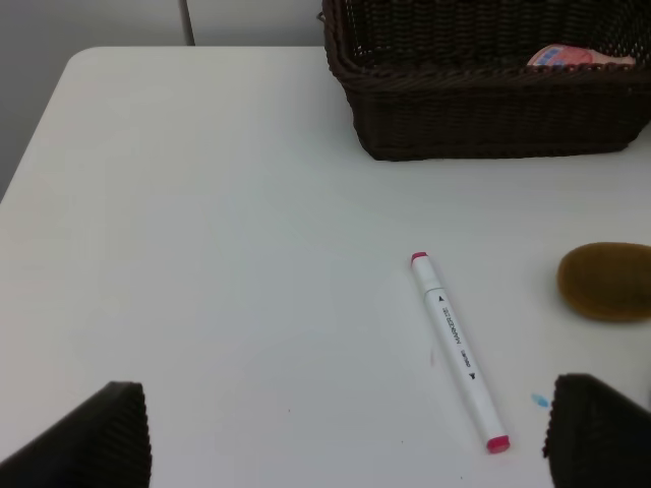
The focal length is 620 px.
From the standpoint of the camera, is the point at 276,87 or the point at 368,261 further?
the point at 276,87

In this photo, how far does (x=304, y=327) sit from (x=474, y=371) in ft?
0.387

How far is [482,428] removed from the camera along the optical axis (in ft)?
1.223

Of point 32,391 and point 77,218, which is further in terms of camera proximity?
point 77,218

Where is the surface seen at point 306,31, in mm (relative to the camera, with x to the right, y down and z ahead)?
(-20, -240, 714)

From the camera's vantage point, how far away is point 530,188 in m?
0.529

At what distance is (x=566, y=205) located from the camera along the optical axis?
20.28 inches

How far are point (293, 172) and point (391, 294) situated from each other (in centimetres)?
15.6

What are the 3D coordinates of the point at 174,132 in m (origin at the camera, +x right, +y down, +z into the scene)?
(-0.141, -0.101, 0.584)

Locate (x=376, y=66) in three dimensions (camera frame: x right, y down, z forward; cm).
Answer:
(5.6, -18.5, 66.0)

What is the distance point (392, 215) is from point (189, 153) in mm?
195

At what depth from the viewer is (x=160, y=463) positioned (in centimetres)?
36.9

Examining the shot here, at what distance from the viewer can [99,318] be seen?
1.446 ft

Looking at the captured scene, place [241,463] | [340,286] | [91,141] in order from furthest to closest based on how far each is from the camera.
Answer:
[91,141]
[340,286]
[241,463]

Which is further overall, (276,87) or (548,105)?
(276,87)

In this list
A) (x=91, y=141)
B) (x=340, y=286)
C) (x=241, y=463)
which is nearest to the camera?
(x=241, y=463)

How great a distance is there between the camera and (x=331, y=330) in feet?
1.416

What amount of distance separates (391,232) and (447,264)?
0.173 feet

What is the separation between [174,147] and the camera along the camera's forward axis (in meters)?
0.568

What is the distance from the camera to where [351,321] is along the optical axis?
17.19 inches

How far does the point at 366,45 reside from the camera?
660 mm

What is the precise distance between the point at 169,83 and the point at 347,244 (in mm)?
283

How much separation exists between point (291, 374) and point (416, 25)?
16.29 inches
